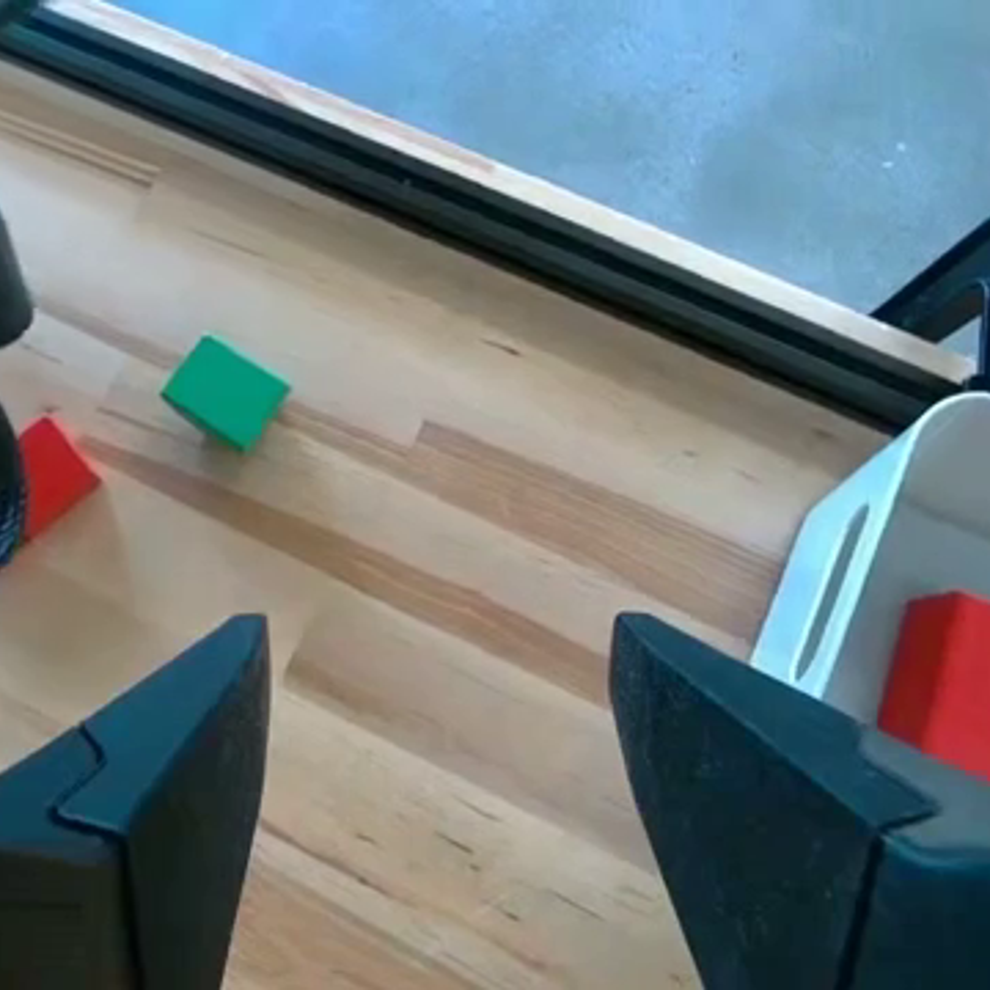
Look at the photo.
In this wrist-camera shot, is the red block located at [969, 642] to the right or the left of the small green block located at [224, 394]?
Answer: Right
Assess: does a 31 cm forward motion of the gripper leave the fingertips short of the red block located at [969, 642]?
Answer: No
